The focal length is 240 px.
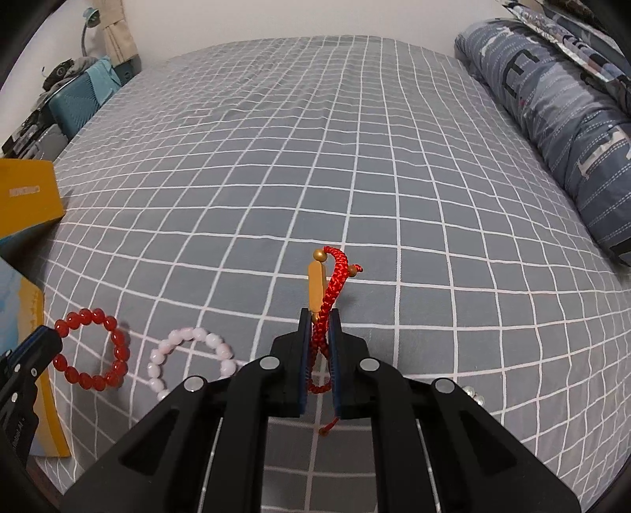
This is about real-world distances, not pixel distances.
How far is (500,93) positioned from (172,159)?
2.616ft

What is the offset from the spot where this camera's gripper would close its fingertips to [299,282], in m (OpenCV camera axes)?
(-0.018, -0.016, 0.059)

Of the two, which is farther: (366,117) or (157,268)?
(366,117)

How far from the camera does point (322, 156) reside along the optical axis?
11.51 inches

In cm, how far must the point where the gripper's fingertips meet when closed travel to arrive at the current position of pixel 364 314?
5.4

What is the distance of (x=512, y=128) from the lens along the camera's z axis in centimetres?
40.8

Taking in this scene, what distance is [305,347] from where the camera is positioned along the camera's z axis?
8.5 cm

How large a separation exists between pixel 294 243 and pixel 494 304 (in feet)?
0.62

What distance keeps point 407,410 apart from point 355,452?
4.32 inches

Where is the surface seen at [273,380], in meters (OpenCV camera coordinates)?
(-0.015, 0.038, 0.068)

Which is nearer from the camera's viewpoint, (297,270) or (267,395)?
(267,395)

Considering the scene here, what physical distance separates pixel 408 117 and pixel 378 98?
0.09 m

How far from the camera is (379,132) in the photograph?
335mm

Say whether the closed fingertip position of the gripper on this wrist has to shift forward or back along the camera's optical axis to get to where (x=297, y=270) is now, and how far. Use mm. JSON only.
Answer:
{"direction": "forward", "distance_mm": 66}

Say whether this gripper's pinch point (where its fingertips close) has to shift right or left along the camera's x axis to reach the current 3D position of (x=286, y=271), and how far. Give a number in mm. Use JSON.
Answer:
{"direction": "left", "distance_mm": 30}

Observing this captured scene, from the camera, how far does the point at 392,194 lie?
0.25 meters

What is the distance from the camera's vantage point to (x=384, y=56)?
20.97 inches

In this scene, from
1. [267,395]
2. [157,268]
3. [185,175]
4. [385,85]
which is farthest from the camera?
[385,85]

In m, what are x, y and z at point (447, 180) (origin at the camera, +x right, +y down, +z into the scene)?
(0.161, -0.098, 0.271)

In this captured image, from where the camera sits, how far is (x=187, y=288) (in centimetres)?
18.3

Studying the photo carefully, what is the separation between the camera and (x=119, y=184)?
0.900 ft

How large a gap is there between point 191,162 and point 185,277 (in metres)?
0.20

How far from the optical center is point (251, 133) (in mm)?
330

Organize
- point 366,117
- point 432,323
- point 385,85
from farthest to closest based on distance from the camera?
point 385,85 > point 366,117 > point 432,323

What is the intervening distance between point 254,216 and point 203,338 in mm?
126

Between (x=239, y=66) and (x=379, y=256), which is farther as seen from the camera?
(x=239, y=66)

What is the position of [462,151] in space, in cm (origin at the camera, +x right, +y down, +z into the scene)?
(22.7, -17.0, 31.8)
